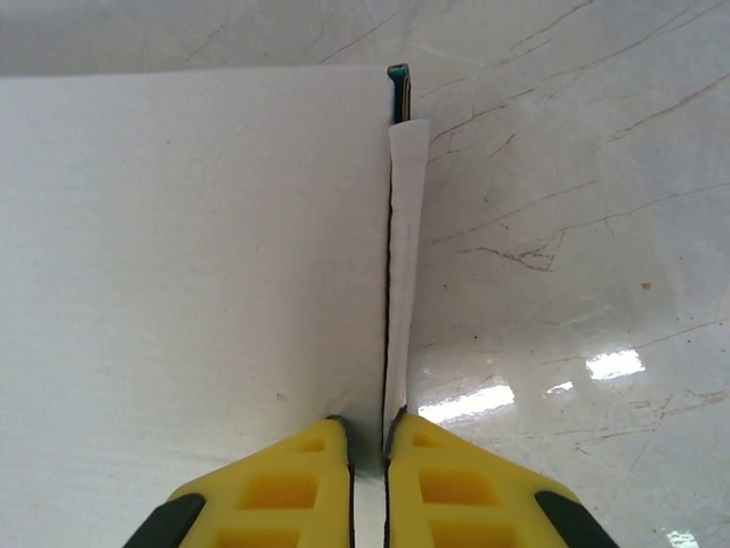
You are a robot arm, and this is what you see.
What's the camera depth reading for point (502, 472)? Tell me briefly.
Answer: 6.7 centimetres, roughly.
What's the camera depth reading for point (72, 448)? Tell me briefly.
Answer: 13.0 centimetres, roughly.
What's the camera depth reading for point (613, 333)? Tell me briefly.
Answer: 10.4 centimetres, roughly.
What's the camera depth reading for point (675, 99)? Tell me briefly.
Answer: 9.0 centimetres, roughly.
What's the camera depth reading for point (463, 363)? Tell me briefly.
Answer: 11.3 centimetres, roughly.
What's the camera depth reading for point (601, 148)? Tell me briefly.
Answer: 9.5 centimetres, roughly.
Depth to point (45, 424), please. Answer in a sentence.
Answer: Its depth is about 13.1 centimetres.
